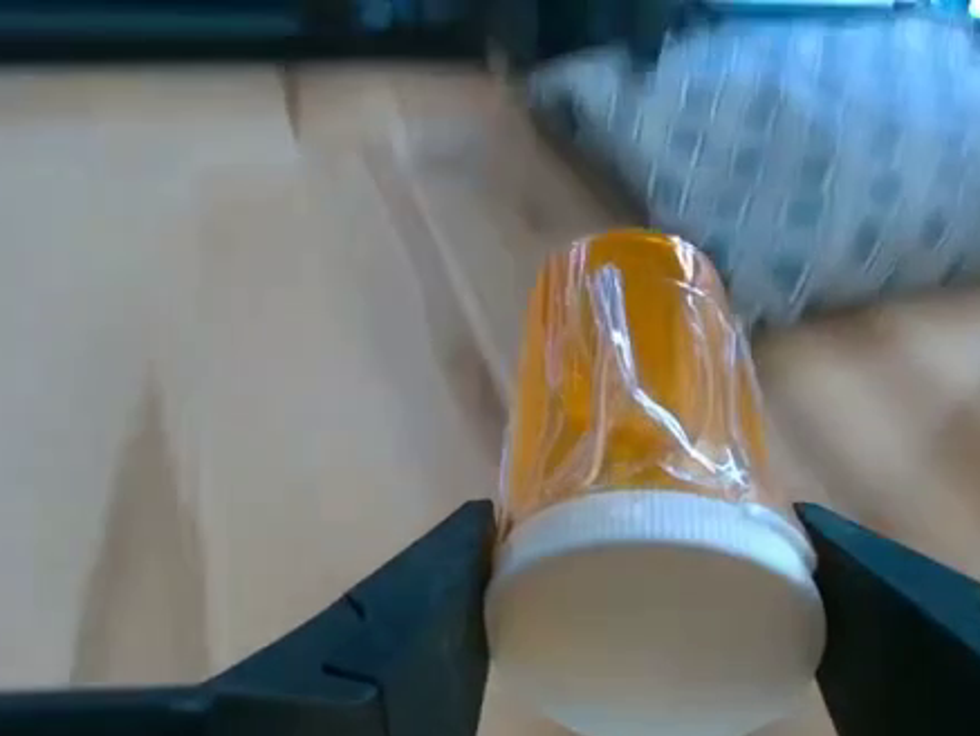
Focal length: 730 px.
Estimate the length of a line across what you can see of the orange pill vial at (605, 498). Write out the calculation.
Real size ~ 3.5 cm
Endpoints: (501, 516), (768, 471)
Size in pixels = sqrt((768 - 501)**2 + (516 - 471)**2) = 271 px
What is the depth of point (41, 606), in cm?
17.4
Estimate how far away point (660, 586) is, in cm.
8.2
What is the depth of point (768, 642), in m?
0.087
